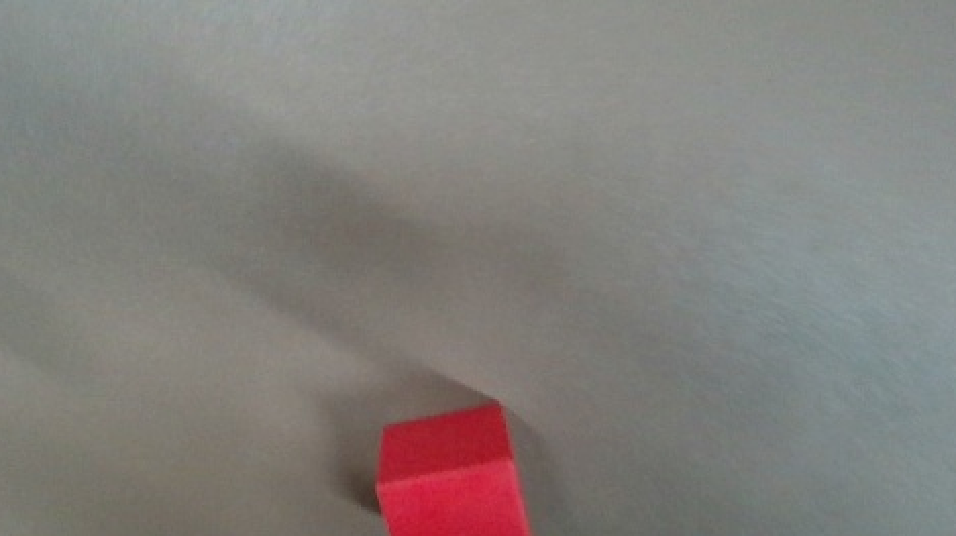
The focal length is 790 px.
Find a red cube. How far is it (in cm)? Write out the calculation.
Pixel: (447, 473)
Edge pixels: (384, 516), (518, 488)
Span in the image = √((518 - 384)² + (516 - 488)²) = 137 px
True span ≈ 3.1 cm
Distance = focal length · true span / span in the image = 790 · 3.1 / 137 = 17.9 cm
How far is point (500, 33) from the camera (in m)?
0.18
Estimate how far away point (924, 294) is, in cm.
19.4
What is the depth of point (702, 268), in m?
0.19
